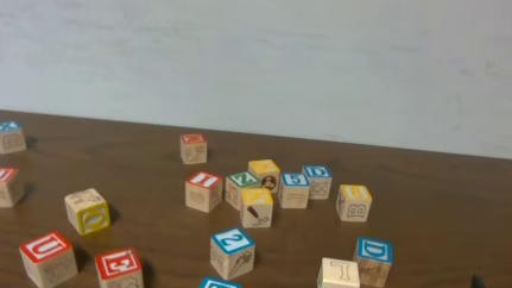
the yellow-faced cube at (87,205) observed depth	36.1 cm
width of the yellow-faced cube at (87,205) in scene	3.8 cm
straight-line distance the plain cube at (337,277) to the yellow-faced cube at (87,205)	23.9 cm
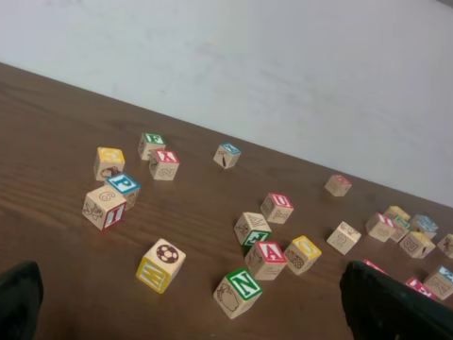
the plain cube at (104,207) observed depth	30.0 cm
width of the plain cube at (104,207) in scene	4.2 cm
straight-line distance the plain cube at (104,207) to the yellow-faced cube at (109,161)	8.1 cm
